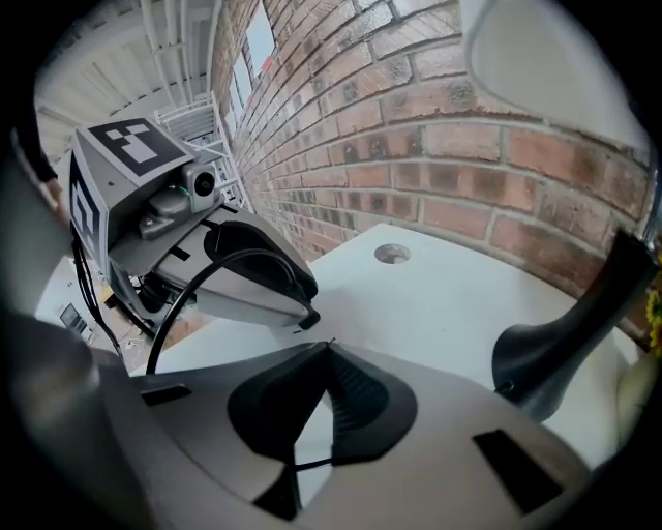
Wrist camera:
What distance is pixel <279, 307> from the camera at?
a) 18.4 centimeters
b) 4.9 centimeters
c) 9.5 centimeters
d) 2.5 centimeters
c
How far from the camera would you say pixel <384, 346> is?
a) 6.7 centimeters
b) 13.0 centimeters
b
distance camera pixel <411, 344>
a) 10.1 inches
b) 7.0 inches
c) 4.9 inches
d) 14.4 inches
c
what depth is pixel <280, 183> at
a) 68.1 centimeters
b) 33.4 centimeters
a
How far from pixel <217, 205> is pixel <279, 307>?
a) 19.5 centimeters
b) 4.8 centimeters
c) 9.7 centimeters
c
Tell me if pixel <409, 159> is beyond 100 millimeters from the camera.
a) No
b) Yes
b
